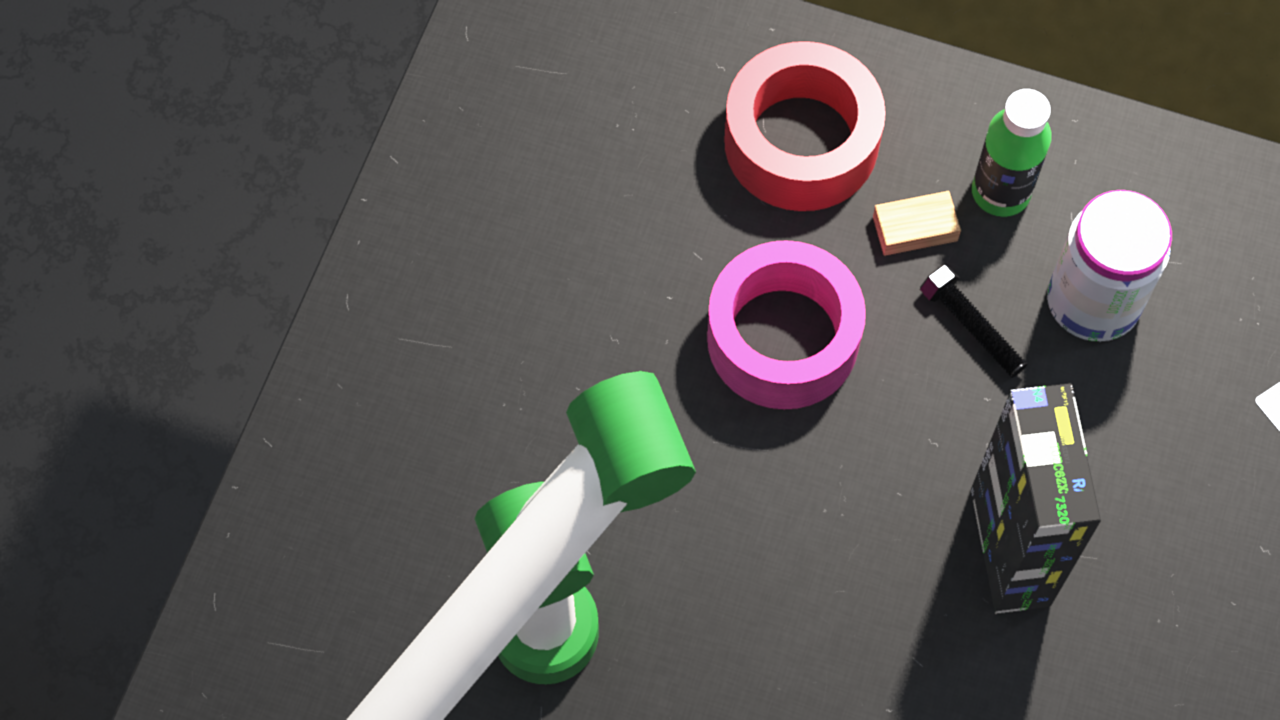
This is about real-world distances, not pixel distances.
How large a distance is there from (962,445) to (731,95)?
0.302 m

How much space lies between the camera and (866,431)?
1567mm

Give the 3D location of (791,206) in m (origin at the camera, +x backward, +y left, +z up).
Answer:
(-1.629, -0.110, 0.112)

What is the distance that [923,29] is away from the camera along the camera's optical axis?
92.18 inches

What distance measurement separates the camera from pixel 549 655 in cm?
146.8

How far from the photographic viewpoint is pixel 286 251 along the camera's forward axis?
2.437 meters

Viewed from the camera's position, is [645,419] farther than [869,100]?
No

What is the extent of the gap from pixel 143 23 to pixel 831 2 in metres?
0.792

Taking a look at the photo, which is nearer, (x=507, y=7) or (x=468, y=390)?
(x=468, y=390)

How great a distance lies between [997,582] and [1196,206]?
34.1cm

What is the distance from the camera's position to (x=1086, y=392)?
5.177 ft

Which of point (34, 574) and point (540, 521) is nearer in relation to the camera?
point (540, 521)

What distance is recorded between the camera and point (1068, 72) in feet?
7.613

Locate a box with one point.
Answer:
(1034, 498)

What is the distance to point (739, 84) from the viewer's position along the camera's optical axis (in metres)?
1.620

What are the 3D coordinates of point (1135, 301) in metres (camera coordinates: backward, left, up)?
(-1.531, -0.339, 0.040)

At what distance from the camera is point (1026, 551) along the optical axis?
1391 mm

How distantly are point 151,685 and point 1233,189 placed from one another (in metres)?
0.848
